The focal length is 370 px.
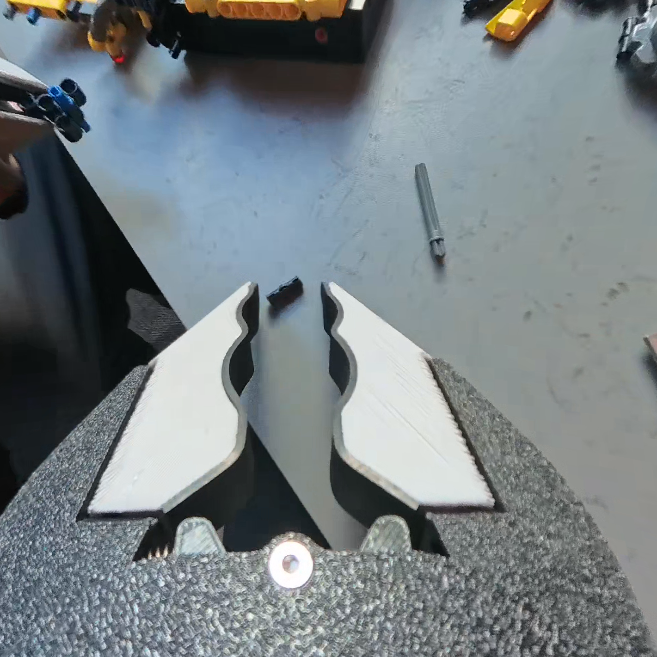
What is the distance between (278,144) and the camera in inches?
6.96

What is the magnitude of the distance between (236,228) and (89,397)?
216 millimetres

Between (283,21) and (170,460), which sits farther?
(283,21)

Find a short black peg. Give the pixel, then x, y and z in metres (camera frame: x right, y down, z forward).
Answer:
(284, 291), at (-0.020, -0.016, 0.154)

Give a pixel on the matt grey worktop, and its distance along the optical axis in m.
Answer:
(331,132), 0.175 m

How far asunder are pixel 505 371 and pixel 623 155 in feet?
0.321

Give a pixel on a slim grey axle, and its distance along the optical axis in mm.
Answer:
[429, 210], 154 mm

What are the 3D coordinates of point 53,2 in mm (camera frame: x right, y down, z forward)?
(-159, -188, 198)

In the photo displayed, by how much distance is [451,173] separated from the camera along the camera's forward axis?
0.162m

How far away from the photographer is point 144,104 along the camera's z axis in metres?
0.194

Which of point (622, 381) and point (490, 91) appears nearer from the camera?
point (622, 381)

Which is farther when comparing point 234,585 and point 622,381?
point 622,381

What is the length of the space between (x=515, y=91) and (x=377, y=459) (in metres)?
0.174

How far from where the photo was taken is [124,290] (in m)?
0.388

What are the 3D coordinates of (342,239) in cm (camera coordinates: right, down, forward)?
(0.5, -3.9, 16.1)

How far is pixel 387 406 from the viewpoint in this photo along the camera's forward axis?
8.4 centimetres

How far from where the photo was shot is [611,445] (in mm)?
131

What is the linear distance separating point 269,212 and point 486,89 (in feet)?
0.358

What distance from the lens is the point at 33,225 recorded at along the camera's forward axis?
1.018 ft

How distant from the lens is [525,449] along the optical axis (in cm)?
7.8
